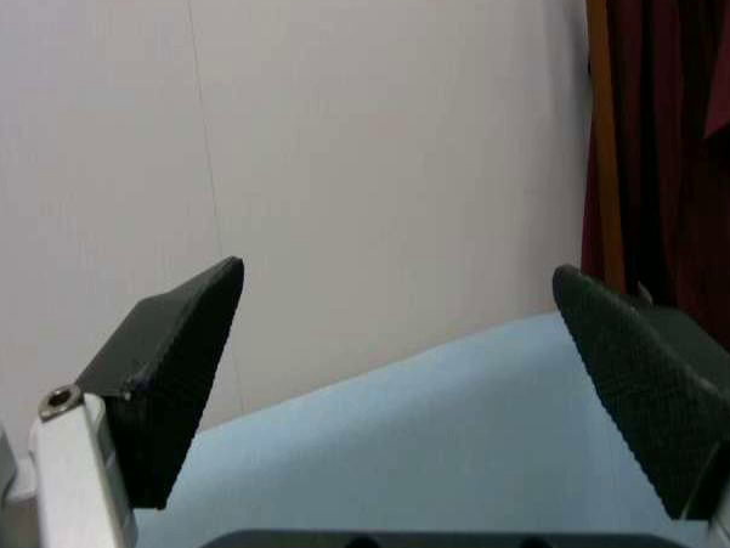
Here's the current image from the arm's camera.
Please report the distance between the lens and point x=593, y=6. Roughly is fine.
Around 83 cm.
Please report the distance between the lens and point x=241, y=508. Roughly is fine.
Around 47 cm.
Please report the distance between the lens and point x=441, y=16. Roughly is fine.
Around 74 cm.
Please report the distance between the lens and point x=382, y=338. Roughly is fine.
Around 67 cm.
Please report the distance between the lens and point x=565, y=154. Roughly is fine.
Around 85 cm.
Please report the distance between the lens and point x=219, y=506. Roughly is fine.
Around 47 cm.
